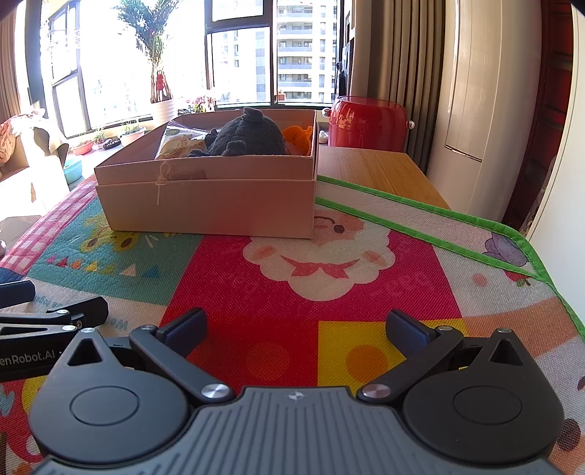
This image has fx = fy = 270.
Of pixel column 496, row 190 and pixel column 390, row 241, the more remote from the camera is pixel column 496, row 190.
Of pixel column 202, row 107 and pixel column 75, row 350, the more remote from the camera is pixel column 202, row 107.
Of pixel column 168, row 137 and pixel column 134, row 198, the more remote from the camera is pixel column 168, row 137.
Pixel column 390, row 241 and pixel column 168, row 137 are 9.2 in apart.
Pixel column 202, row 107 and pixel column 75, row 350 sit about 107.1 in from each other.
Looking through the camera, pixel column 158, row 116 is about 87.8 in away.
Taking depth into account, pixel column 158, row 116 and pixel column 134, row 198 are 105.3 in apart.
